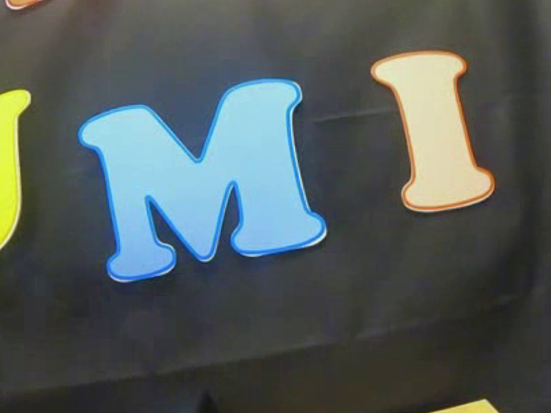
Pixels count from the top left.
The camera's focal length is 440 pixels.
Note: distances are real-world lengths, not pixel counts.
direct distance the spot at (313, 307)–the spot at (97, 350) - 361 mm.
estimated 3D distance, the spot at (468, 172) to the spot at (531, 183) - 116 mm.
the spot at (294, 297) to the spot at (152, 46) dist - 507 mm.
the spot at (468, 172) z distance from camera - 622 mm.
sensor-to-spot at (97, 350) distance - 620 mm.
